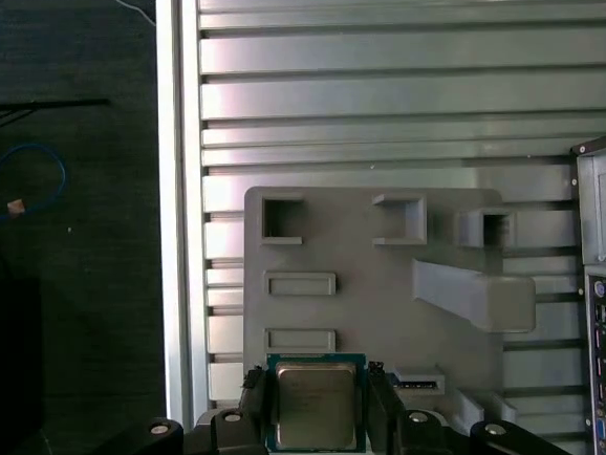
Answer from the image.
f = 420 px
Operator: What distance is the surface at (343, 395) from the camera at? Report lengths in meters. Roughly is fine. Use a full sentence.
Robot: From the lens, the surface at (343, 395) is about 0.15 m away.
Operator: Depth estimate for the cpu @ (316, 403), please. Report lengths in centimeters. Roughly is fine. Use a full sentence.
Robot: Measured from the camera, the cpu @ (316, 403) is 15 cm away.
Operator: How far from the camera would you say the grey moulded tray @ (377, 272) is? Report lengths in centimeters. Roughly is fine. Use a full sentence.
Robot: The camera sees the grey moulded tray @ (377, 272) at a depth of 35 cm.
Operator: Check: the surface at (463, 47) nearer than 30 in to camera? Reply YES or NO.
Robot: YES
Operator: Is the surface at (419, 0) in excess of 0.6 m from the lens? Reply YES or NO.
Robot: NO
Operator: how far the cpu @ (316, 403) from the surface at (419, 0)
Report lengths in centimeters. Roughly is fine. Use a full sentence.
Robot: In the real scene, the cpu @ (316, 403) and the surface at (419, 0) are separated by 35 cm, point to point.
